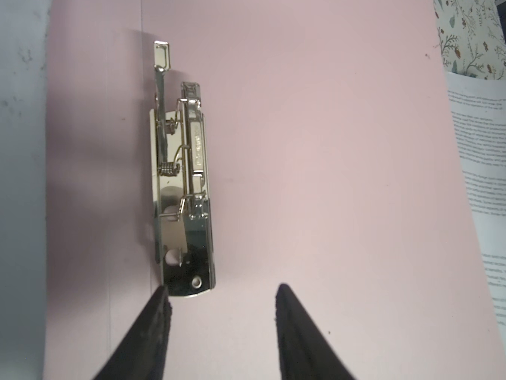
Q: Suppose a caption reads 'the metal clip appears on the right side of the pale pink folder'. Is the caption correct?
A: no
Q: Which direction, right or left as seen in the image, should the metal clip be nudged to get it closer to the pale pink folder?
A: right
Q: Reading the photo as a north-up map, which of the pale pink folder or the metal clip would you reach first when walking in from its southern edge?
A: the metal clip
